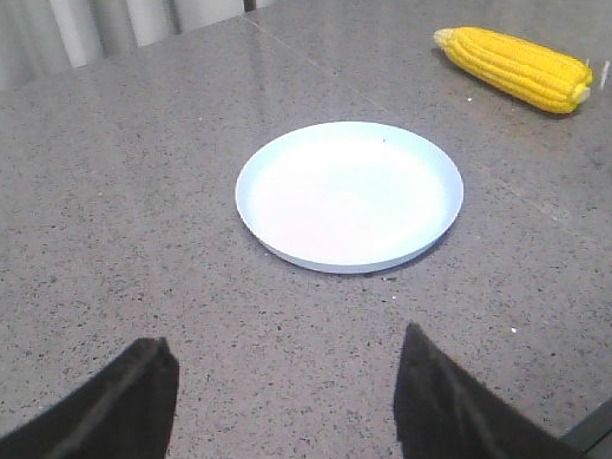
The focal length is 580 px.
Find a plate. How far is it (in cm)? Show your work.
Pixel: (341, 197)
Edges: (236, 197), (462, 197)
Apparent size = 462 - 236 = 226 px
Real size: about 17.9 cm
Depth = focal length * real size / apparent size = 580 * 17.9 / 226 = 45.9 cm
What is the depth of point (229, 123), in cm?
58.6
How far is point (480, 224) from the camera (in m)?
0.452
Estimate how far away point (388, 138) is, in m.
0.522
